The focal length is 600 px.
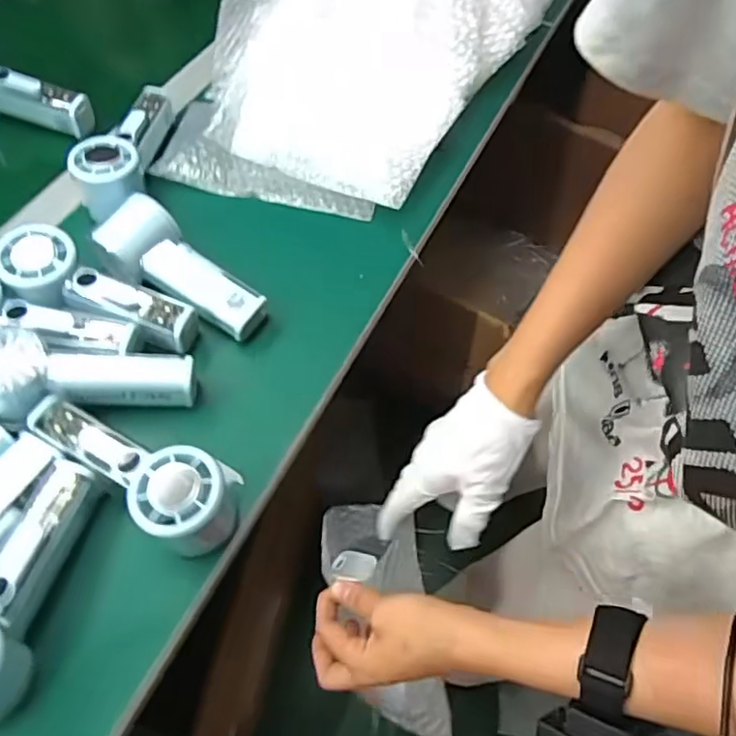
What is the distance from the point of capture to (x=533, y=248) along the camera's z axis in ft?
4.316

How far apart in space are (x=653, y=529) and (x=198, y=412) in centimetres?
33.5

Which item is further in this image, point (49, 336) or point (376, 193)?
point (376, 193)

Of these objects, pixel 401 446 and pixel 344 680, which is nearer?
pixel 344 680

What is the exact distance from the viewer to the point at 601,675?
337 mm

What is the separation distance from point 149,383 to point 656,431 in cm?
35.0

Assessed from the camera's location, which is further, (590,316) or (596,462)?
(596,462)

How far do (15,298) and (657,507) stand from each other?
0.477 metres

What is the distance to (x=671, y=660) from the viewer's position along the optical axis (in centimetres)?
33.1

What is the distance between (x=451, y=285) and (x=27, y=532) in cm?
93.2

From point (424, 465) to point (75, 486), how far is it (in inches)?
9.30

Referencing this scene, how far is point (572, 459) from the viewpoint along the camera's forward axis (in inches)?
20.00

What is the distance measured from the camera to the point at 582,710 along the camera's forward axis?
0.338 meters

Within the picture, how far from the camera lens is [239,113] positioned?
58.7 centimetres

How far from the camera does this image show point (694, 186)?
0.342m

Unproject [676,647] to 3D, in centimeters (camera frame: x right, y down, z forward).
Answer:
(16.7, 15.1, 33.4)

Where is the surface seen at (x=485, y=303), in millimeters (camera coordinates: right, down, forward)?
(236, -132, 1219)

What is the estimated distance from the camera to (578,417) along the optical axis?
0.513 m

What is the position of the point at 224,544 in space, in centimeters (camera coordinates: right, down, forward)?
(-10.1, 12.4, 42.7)

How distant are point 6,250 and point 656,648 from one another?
1.655 ft

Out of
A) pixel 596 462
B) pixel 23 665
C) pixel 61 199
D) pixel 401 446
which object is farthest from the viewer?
pixel 401 446

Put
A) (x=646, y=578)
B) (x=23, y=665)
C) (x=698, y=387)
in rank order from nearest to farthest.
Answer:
(x=698, y=387) < (x=23, y=665) < (x=646, y=578)

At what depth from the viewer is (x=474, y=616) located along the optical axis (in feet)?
1.238
